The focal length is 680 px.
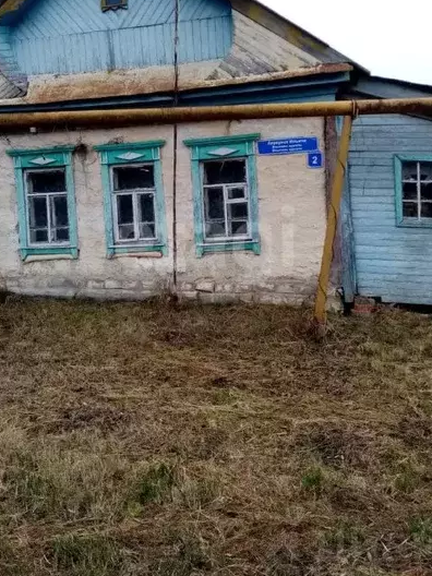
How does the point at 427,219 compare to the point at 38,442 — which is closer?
the point at 38,442

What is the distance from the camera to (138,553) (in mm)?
3178

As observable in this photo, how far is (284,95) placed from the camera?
7987 mm

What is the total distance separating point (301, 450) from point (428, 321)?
12.3ft

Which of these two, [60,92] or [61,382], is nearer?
[61,382]

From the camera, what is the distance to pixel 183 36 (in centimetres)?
822

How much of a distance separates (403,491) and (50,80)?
7127 millimetres

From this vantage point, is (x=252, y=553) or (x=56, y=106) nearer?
(x=252, y=553)

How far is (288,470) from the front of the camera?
401cm

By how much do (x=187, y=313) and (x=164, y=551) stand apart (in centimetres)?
502

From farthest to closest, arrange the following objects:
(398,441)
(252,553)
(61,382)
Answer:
1. (61,382)
2. (398,441)
3. (252,553)

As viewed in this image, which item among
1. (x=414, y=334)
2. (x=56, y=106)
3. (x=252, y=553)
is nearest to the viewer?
(x=252, y=553)

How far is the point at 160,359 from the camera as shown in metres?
6.44

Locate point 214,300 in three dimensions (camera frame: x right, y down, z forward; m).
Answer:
(-0.02, 0.15, 8.63)

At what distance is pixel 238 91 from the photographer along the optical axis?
8029 millimetres

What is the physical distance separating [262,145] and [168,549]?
572 cm

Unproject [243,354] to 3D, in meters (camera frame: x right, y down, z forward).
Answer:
(0.27, 0.63, 6.58)

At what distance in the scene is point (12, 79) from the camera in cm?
895

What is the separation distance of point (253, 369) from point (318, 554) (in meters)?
3.02

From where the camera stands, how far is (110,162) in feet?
28.7

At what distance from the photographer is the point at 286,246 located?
8.23 meters

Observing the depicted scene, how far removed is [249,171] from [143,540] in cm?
563

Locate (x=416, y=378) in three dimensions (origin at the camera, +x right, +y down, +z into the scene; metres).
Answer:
(1.64, 0.73, 5.66)
